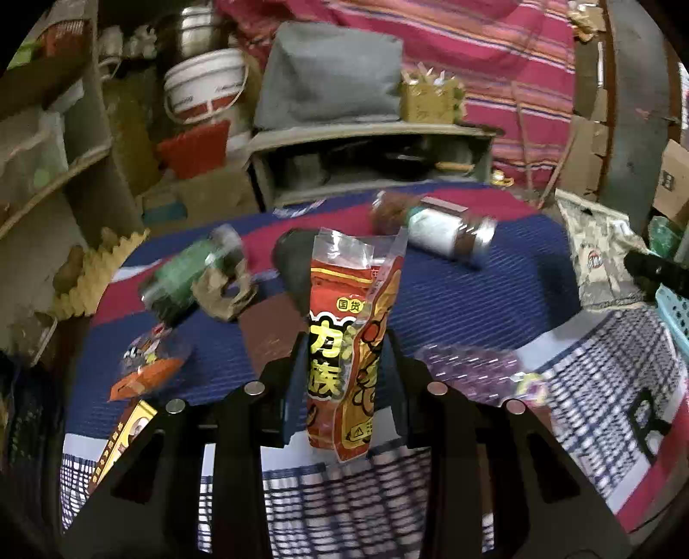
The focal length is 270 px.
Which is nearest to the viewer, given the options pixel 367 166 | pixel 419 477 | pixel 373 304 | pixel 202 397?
pixel 373 304

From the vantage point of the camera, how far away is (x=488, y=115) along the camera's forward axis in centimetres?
100.9

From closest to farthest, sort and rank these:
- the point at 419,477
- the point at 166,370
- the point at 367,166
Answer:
1. the point at 419,477
2. the point at 166,370
3. the point at 367,166

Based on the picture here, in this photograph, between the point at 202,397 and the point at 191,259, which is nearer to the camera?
the point at 202,397

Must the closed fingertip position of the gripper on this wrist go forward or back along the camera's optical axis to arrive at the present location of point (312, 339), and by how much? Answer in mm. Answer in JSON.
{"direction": "back", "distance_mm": 21}

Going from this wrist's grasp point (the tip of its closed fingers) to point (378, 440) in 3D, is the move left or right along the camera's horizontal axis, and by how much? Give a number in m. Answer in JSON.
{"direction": "right", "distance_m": 0.023}

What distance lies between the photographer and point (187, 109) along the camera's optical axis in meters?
0.626

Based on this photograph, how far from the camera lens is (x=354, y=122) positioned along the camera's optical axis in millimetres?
709

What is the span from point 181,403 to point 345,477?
125mm

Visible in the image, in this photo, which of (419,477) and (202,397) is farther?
(202,397)

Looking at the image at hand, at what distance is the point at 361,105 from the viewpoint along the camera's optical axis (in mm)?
679

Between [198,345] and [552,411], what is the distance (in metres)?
0.316

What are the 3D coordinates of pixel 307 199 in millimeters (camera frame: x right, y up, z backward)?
(-114, 227, -784)

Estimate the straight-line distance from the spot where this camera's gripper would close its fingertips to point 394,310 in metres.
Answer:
0.118

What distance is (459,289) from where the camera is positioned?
25.1cm

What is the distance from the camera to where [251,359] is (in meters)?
0.200

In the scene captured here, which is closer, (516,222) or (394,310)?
(394,310)

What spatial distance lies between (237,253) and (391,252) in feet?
0.724

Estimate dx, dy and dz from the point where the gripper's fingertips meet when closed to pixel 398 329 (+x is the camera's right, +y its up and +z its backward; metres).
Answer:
(0.046, -0.013, -0.093)

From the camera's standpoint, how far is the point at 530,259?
0.869 ft

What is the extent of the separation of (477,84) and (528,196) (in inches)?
28.08

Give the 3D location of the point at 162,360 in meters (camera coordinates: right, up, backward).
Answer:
(-0.136, -0.064, -0.157)

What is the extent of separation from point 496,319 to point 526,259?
0.111m

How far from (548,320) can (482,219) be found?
12.6cm

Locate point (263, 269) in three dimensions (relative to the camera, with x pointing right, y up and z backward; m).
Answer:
(-0.095, 0.006, -0.302)

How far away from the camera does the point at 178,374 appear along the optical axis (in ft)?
0.648

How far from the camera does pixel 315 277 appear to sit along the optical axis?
0.109m
